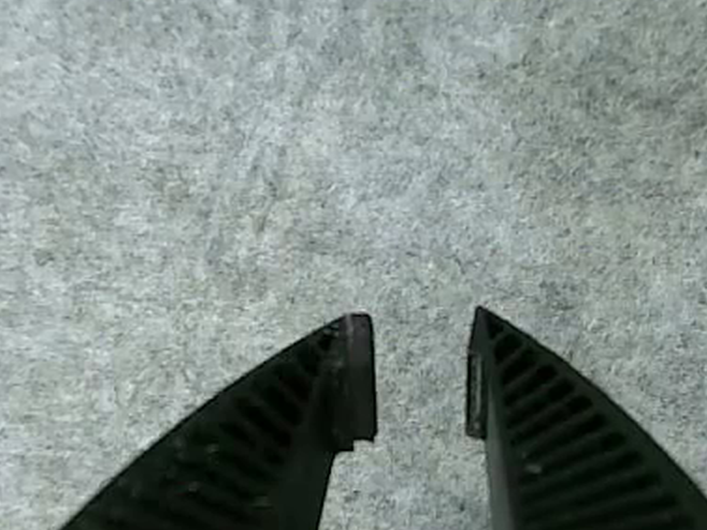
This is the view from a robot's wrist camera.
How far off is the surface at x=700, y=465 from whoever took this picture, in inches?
8.6
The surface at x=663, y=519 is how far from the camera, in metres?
0.087
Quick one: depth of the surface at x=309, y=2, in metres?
0.169
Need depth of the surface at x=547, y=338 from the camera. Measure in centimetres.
20.3
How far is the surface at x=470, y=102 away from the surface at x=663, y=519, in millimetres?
108
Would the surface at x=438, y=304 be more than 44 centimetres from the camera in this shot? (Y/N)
N.
